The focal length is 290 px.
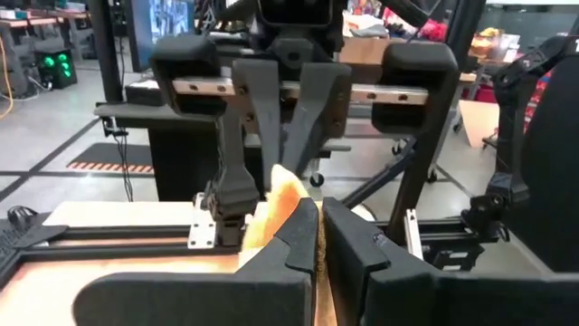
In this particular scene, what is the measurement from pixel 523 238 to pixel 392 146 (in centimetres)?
164.3

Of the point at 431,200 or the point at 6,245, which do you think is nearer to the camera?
the point at 6,245

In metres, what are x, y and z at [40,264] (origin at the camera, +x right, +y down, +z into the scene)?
(-0.449, 0.176, 0.517)

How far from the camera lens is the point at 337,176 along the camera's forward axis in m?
2.683

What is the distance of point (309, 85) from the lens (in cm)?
16.5

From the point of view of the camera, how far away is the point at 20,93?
3538 mm

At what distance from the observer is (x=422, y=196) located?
2538 millimetres

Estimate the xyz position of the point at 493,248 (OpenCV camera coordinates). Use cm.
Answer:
(139.9, 57.3, 201.2)

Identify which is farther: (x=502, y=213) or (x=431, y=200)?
(x=431, y=200)

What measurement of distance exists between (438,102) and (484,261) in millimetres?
2172

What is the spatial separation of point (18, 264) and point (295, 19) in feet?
2.090

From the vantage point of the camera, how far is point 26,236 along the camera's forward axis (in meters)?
0.544

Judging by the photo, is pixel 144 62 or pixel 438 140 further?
pixel 144 62

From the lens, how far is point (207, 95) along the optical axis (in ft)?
0.679

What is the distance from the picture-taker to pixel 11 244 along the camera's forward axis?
1.779 feet

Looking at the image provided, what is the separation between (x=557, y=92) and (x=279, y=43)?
2342 mm

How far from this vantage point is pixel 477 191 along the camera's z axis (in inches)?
107.17

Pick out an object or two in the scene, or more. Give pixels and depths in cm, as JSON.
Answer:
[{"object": "towel", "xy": [282, 189], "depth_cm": 13.1}]
